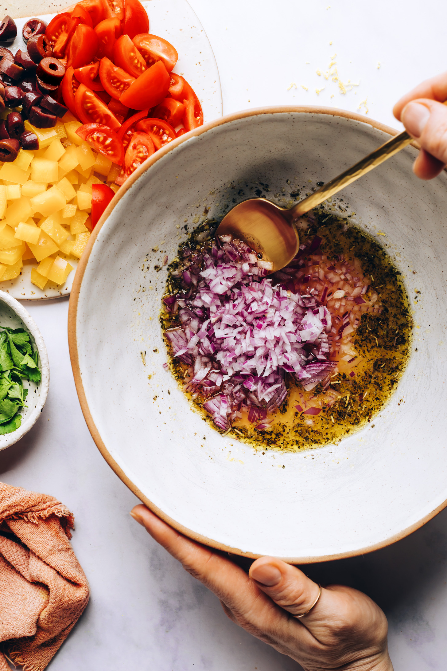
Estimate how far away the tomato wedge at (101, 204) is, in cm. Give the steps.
Endpoints: (95, 183), (93, 229)
Real span ≈ 2.6 cm
Apparent span = sqrt((95 - 93)^2 + (229 - 183)^2) = 46 px
Focal length ≈ 910 px
Distance = focal length * real span / apparent span = 910 * 2.6 / 46 = 51.4 cm
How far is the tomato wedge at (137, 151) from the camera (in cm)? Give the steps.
Endpoints: (123, 168), (152, 141)
Real span ≈ 2.3 cm
Apparent span = sqrt((152 - 123)^2 + (168 - 141)^2) = 40 px
Distance = focal length * real span / apparent span = 910 * 2.3 / 40 = 52.3 cm
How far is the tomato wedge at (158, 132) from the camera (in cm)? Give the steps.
Endpoints: (143, 118), (167, 143)
Real span ≈ 2.0 cm
Apparent span = sqrt((167 - 143)^2 + (143 - 118)^2) = 35 px
Distance = focal length * real span / apparent span = 910 * 2.0 / 35 = 52.0 cm
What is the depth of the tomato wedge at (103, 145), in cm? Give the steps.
Endpoints: (76, 129), (123, 161)
Real span ≈ 3.3 cm
Apparent span = sqrt((123 - 76)^2 + (161 - 129)^2) = 57 px
Distance = focal length * real span / apparent span = 910 * 3.3 / 57 = 52.7 cm
